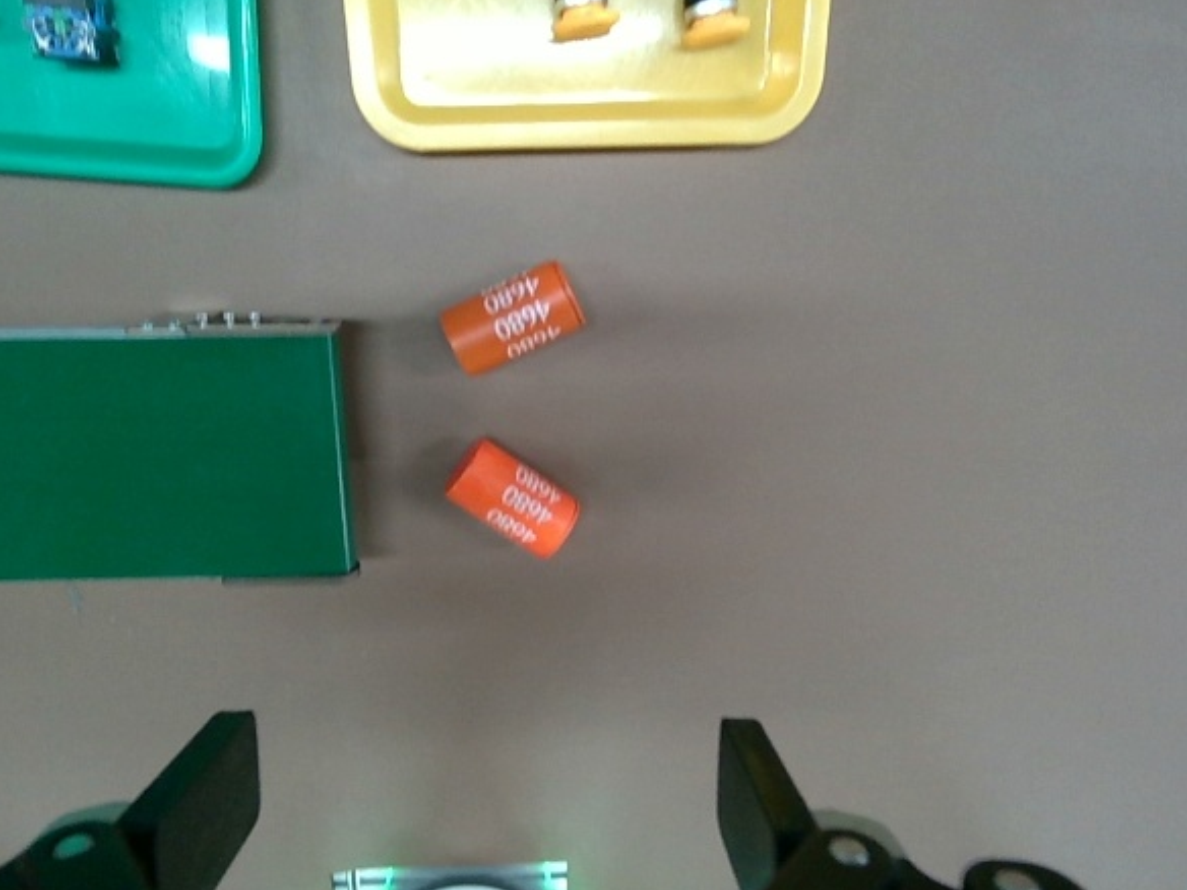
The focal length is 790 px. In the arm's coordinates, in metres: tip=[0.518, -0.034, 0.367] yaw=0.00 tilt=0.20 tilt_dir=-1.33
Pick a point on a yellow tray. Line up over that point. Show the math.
Yellow tray: at (458, 61)
Going straight down, the gripper lands at: (498, 370)
Gap right in the picture ≈ -0.018 m
Gap up in the picture ≈ 0.184 m
Picture right, in the arm's axes = (cos(yaw), sin(yaw)) = (cos(0.00), sin(0.00)) = (1.000, 0.000)
Picture up, in the arm's axes = (-sin(yaw), cos(yaw)) = (0.000, 1.000)
Move = gap right × picture right + gap up × picture up = -0.018 × (1.000, 0.000) + 0.184 × (0.000, 1.000) = (-0.018, 0.184) m
Target = tip + move = (0.518, -0.034) + (-0.018, 0.184) = (0.500, 0.150) m
Distance to move = √((-0.018)² + 0.184²) = 0.185 m
Lined up already (within 0.02 m)? 0.185 ≥ 0.02, so no
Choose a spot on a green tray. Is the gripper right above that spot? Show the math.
Green tray: at (169, 116)
Going straight down, the gripper lands at: (498, 370)
Gap right in the picture ≈ -0.188 m
Gap up in the picture ≈ 0.156 m
Picture right, in the arm's axes = (cos(yaw), sin(yaw)) = (cos(0.00), sin(0.00)) = (1.000, 0.000)
Picture up, in the arm's axes = (-sin(yaw), cos(yaw)) = (0.000, 1.000)
Move = gap right × picture right + gap up × picture up = -0.188 × (1.000, 0.000) + 0.156 × (0.000, 1.000) = (-0.188, 0.156) m
Target = tip + move = (0.518, -0.034) + (-0.188, 0.156) = (0.330, 0.122) m
Distance to move = √((-0.188)² + 0.156²) = 0.244 m
Lined up (within 0.02 m)? 0.244 ≥ 0.02, so no
